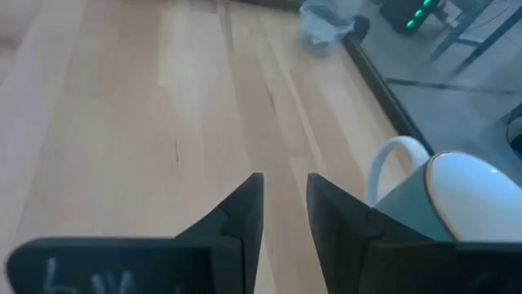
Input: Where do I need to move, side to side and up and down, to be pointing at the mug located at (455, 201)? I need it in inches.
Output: Needs 4.6 in right and 1.5 in down to point at the mug located at (455, 201).
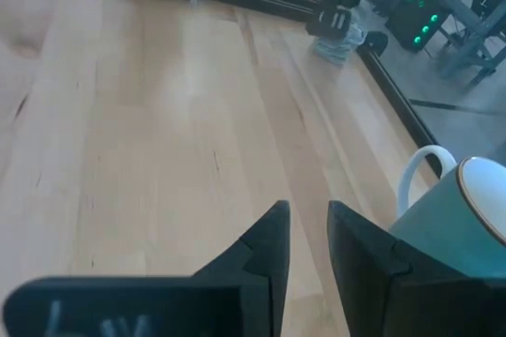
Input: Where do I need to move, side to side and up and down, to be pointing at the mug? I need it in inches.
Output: Needs 5.2 in right and 2.3 in down to point at the mug.
